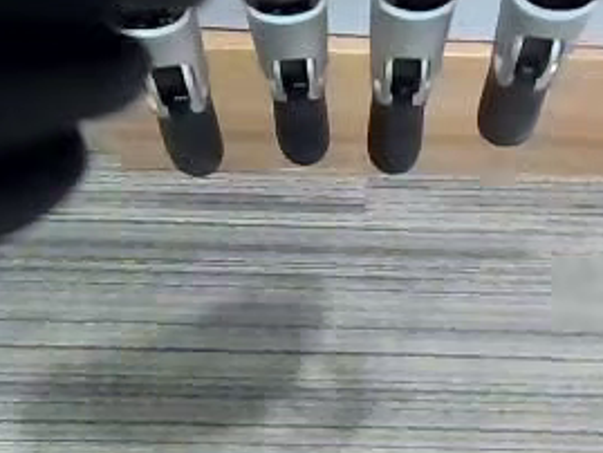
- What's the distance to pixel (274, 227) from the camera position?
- roughly 0.623 meters
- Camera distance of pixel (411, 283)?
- roughly 0.608 meters
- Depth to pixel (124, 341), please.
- roughly 0.585 meters
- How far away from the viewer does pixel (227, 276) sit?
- roughly 0.606 meters
